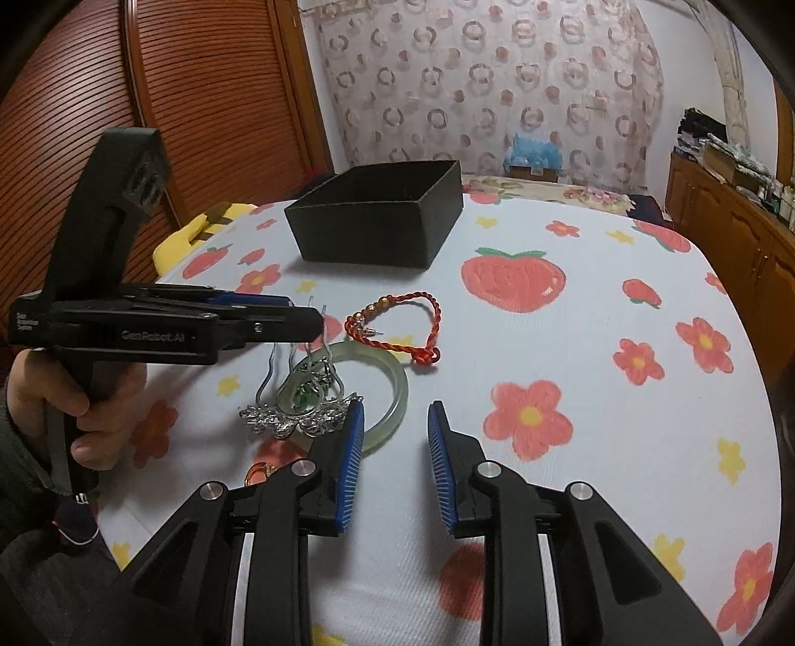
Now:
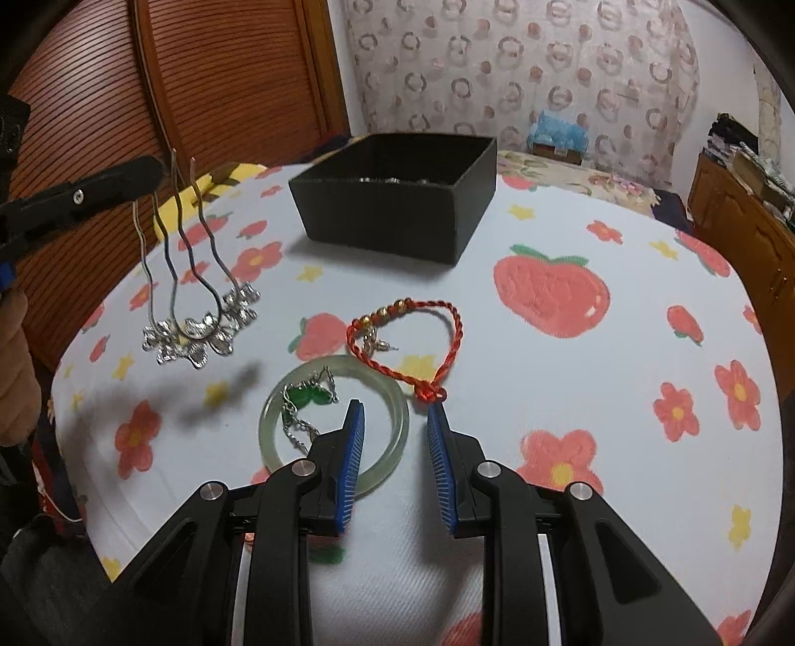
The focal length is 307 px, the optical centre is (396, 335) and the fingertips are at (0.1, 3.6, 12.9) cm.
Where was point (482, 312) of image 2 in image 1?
[454, 299]
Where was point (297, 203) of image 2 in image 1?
[292, 227]
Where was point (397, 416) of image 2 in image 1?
[397, 384]
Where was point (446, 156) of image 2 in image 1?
[416, 178]
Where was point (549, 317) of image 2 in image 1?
[510, 299]
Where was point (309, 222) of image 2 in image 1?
[303, 244]
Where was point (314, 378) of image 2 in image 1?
[319, 366]
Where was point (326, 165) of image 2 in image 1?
[314, 196]
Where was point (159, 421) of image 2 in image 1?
[174, 414]
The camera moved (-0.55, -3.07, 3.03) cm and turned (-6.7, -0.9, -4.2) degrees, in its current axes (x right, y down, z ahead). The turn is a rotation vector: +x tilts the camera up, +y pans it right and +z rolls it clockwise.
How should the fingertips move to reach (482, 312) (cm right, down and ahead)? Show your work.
Match in image 1: (454, 299)
Lens distortion: small
Without the rotation = (454, 299) rotated by (6.7, 0.9, 4.2) degrees = (464, 266)
Parallax in y = 266 - 312 = -46 px
Pixels from centre = 266 - 335 = -69 px
Depth = (focal length * move down - pixels from centre * move ahead) / parallax = (307 * (-3.07) - (-69) * 3.03) / (-46) = (-942.49 - (-209.07)) / (-46) = -733.42 / (-46) = 15.9 cm
Right of the camera = (x - centre x) * depth / focal length = (482 - 396) * 15.9 / 307 = 4.5 cm
Down from the camera = (y - centre y) * depth / focal length = (312 - 335) * 15.9 / 307 = -1.2 cm
From the fingertips = (right, down, depth) - fingertips = (4.5, -1.2, 15.9) - (0.1, 3.6, 12.9) = (4.4, -4.8, 3.0) cm
Would closing now pinch that exact spot? no
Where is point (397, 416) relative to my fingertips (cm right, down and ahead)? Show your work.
Match in image 1: (397, 384)
Lens distortion: small
Without the rotation = (397, 384) rotated by (6.7, 0.9, 4.2) degrees = (400, 348)
Parallax in y = 348 - 416 = -68 px
Pixels from centre = 348 - 335 = 13 px
Depth = (focal length * move down - pixels from centre * move ahead) / parallax = (307 * (-3.07) - 13 * 3.03) / (-68) = (-942.49 - 39.39) / (-68) = -981.88 / (-68) = 14.4 cm
Right of the camera = (x - centre x) * depth / focal length = (397 - 396) * 14.4 / 307 = 0.0 cm
Down from the camera = (y - centre y) * depth / focal length = (416 - 335) * 14.4 / 307 = 3.8 cm
From the fingertips = (right, down, depth) - fingertips = (0.0, 3.8, 14.4) - (0.1, 3.6, 12.9) = (-0.1, 0.2, 1.5) cm
Would closing now pinch that exact spot? maybe
